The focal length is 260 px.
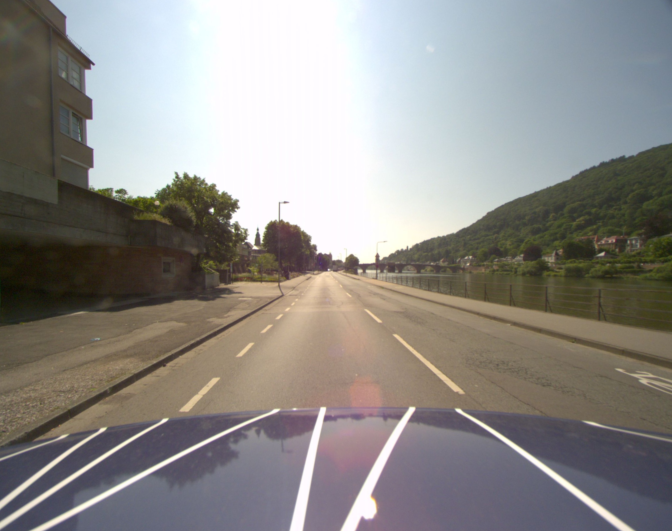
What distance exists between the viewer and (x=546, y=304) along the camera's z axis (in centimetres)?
1085

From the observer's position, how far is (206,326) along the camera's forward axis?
26.1ft

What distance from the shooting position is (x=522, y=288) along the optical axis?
1209cm

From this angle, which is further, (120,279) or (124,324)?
(120,279)

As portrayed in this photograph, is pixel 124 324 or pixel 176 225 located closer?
pixel 124 324

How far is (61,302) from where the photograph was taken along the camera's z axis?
35.0 feet

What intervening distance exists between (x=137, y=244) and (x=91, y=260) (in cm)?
228

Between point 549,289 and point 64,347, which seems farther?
point 549,289

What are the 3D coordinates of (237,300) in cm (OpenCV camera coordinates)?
(-560, 199, 1455)

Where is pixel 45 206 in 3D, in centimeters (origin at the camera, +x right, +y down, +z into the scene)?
(-918, -184, 793)

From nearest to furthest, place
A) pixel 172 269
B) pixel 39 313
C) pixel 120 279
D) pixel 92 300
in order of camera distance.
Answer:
pixel 39 313 < pixel 92 300 < pixel 120 279 < pixel 172 269

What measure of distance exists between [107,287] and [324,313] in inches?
419

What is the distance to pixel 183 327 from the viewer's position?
7.76 m

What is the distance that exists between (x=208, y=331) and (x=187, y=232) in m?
10.0

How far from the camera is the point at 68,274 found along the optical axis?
1144 cm

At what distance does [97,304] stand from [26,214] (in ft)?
16.3

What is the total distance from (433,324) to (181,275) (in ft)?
51.3

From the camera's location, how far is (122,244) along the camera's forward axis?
11436 mm

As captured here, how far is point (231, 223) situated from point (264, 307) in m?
10.2

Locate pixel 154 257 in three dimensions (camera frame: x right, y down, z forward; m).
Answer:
(-9.88, -0.44, 13.85)

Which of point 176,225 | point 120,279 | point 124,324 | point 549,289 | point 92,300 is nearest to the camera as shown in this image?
point 124,324

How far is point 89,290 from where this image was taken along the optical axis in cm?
1169

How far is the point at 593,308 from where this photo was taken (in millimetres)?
9007
